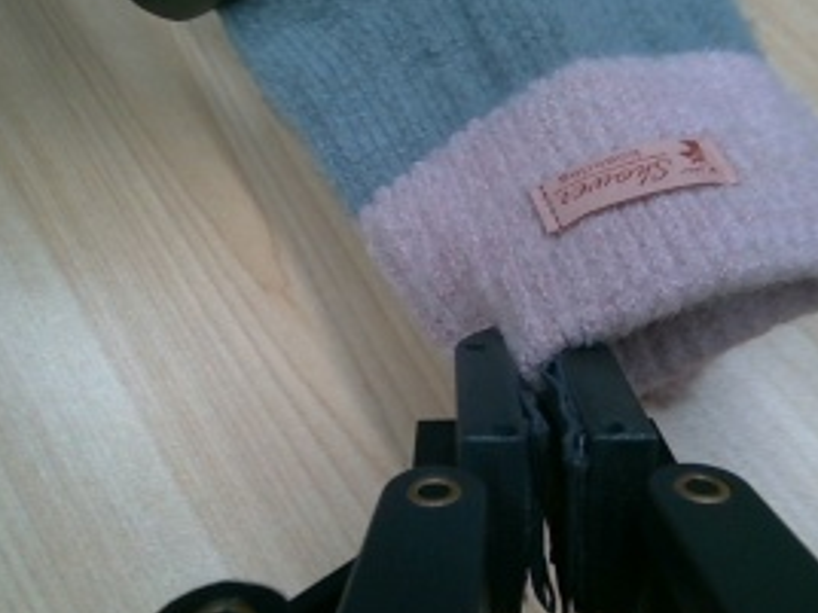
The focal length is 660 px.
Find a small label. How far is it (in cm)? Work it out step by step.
Location: (633, 184)
Endpoints: (537, 207), (721, 154)
Apparent size = √((721 - 537)² + (207 - 154)²) = 191 px
True size ≈ 3.3 cm
Depth = focal length × true size / apparent size = 660 × 3.3 / 191 = 11.4 cm
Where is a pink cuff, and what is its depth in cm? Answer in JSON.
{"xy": [618, 245], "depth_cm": 9.3}
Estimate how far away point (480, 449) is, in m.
0.076
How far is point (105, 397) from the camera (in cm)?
13.7
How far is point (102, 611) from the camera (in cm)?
12.5
